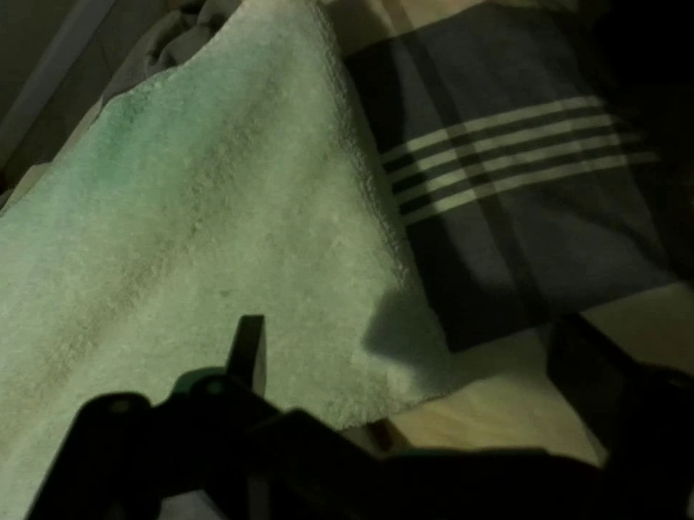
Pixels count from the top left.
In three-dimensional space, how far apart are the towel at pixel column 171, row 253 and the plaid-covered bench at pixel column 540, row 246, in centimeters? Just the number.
16.2
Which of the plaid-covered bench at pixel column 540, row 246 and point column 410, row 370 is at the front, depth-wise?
point column 410, row 370
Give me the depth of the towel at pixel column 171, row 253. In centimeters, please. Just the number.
22.5
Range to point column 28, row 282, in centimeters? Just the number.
24.8
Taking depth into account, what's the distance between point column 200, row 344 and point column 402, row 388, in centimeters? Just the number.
8.5
